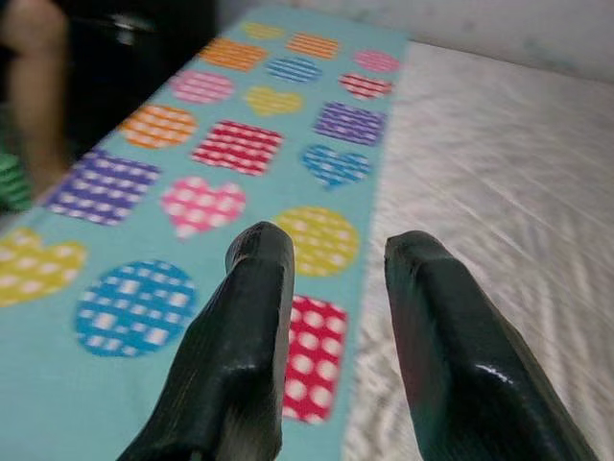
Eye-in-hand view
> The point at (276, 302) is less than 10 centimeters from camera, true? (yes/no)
Yes.
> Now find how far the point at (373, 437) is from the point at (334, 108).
Around 64 centimeters.
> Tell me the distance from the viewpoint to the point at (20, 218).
Around 52 centimeters.
